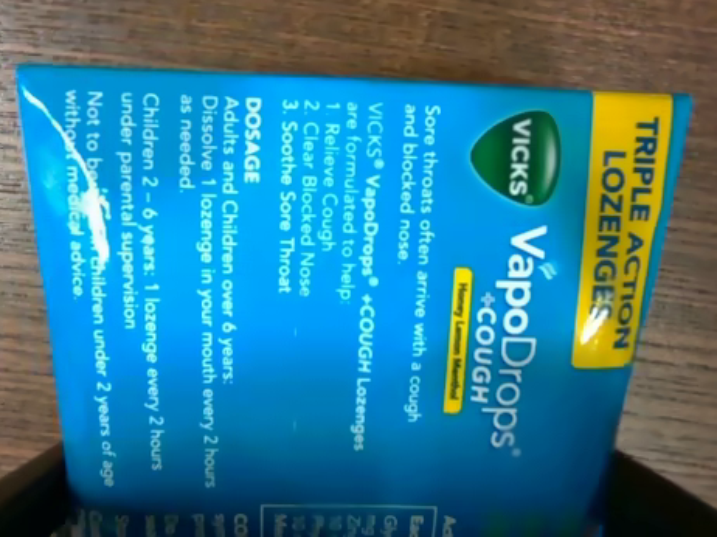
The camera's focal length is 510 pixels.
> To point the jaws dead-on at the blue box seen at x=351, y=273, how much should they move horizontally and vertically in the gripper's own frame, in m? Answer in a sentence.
Aligning the claw with the blue box seen at x=351, y=273 in the gripper's frame takes 0.001m to the right and 0.043m up.
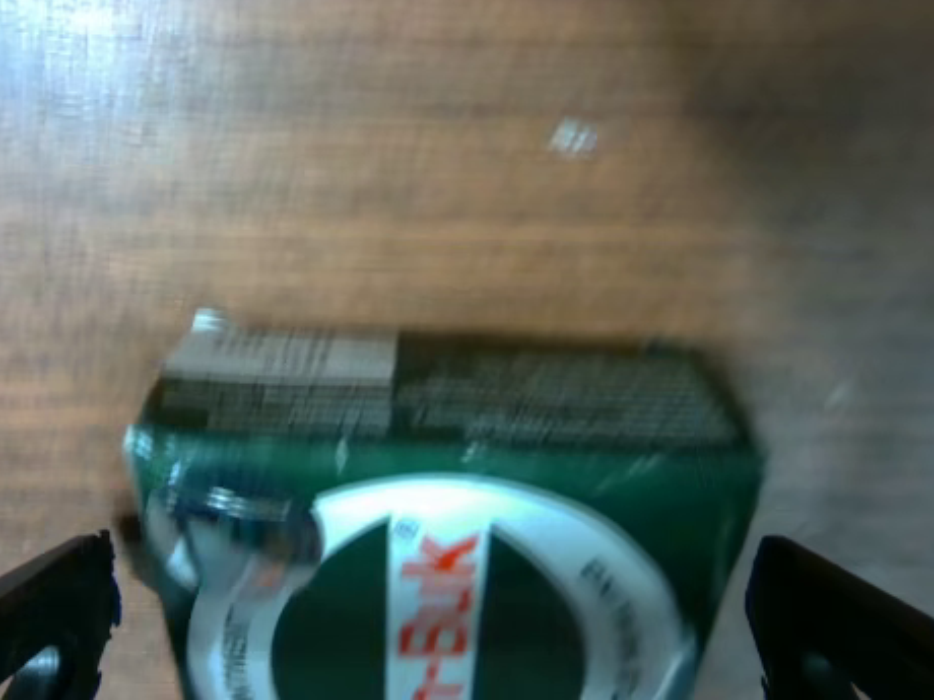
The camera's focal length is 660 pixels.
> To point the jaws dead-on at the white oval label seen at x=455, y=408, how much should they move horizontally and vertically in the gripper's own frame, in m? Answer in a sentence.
Aligning the claw with the white oval label seen at x=455, y=408 in the gripper's frame takes 0.003m to the right and 0.036m up.
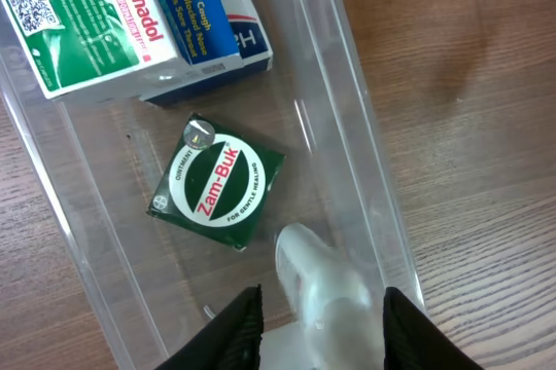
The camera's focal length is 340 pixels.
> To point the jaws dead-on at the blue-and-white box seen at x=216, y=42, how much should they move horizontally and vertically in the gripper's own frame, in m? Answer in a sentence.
Aligning the claw with the blue-and-white box seen at x=216, y=42 in the gripper's frame takes 0.050m to the left and 0.064m up.
